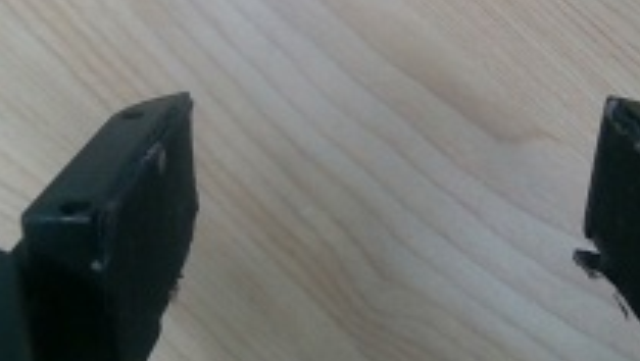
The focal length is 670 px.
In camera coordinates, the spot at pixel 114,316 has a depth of 7.3 centimeters.
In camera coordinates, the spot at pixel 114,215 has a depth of 7.3 centimeters.
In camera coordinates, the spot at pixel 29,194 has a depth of 17.3 centimeters.
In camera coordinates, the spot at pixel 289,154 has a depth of 18.6 centimeters.
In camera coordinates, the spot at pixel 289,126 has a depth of 18.7 centimeters.
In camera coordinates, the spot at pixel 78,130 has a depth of 17.8 centimeters.
